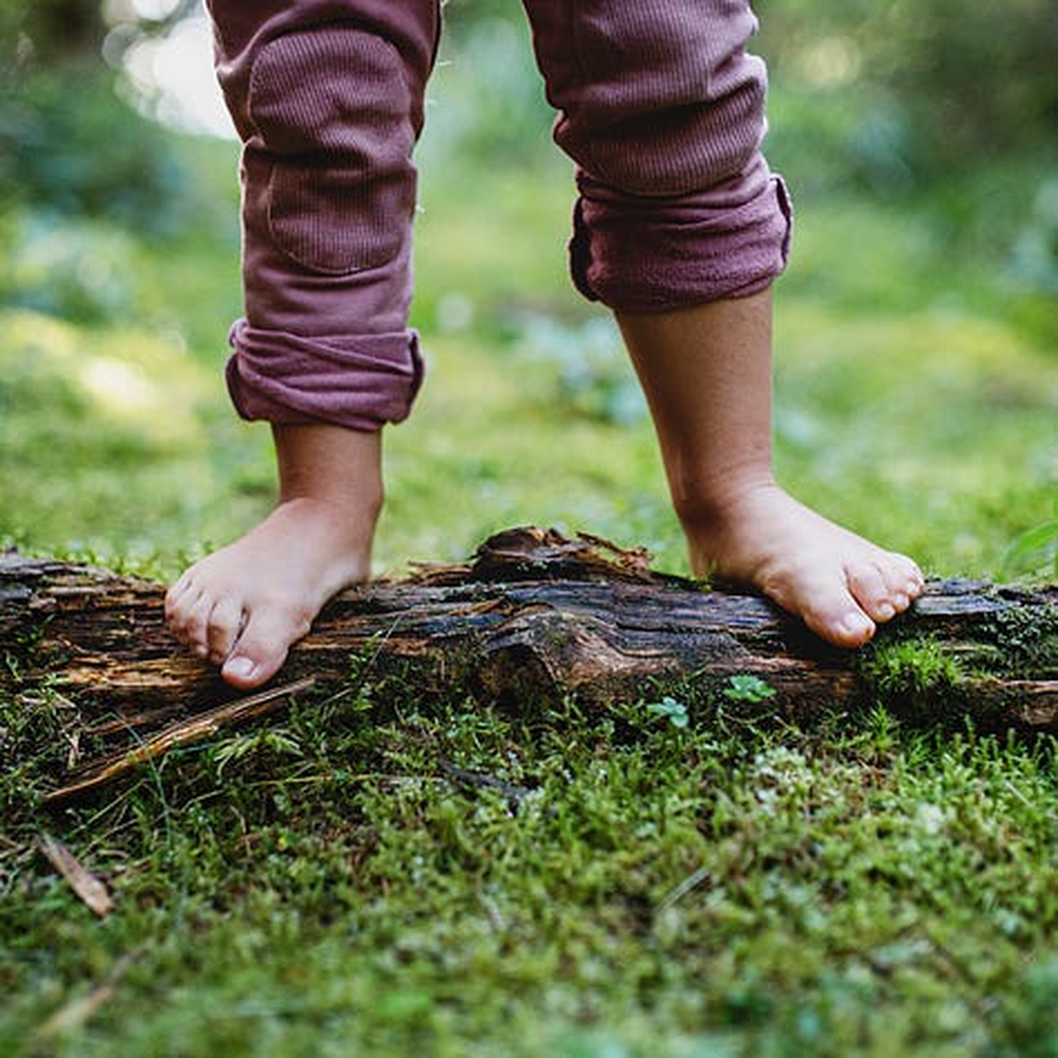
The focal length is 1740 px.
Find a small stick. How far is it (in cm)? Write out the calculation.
Pixel: (179, 737)
Edge pixels: (45, 797), (313, 677)
Apparent size = √((313 - 45)² + (797 - 677)²) = 294 px
Real size ≈ 12.8 cm
Depth = focal length · real size / apparent size = 1740 · 12.8 / 294 = 75.8 cm
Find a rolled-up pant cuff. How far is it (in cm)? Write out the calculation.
Pixel: (677, 246)
Edge pixels: (570, 255), (789, 237)
Apparent size = √((789 - 570)² + (255 - 237)²) = 220 px
Real size ≈ 10.4 cm
Depth = focal length · real size / apparent size = 1740 · 10.4 / 220 = 82.3 cm
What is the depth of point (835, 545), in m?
0.820
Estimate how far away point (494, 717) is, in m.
0.774
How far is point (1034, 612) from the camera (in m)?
0.787
